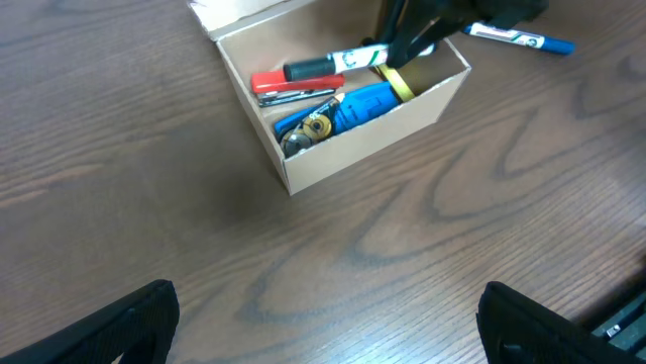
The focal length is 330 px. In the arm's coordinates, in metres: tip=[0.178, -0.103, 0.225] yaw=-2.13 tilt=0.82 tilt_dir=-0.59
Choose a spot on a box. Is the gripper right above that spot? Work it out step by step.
Box: at (267, 33)
Going straight down, the gripper lands at: (316, 303)
Gap right in the image ~ -0.051 m
Gap up in the image ~ 0.244 m
Image right, in the arm's axes = (cos(yaw), sin(yaw)) = (cos(-2.13), sin(-2.13)) = (-0.531, -0.848)
Image up, in the arm's axes = (-sin(yaw), cos(yaw)) = (0.848, -0.531)
Move = gap right * image right + gap up * image up = -0.051 * (-0.531, -0.848) + 0.244 * (0.848, -0.531) = (0.234, -0.086) m
Goal = tip + move = (0.178, -0.103) + (0.234, -0.086) = (0.412, -0.189) m
Distance to move = sqrt(0.234**2 + (-0.086)**2) = 0.249 m
Lined up (within 0.02 m)? 0.249 >= 0.02, so no
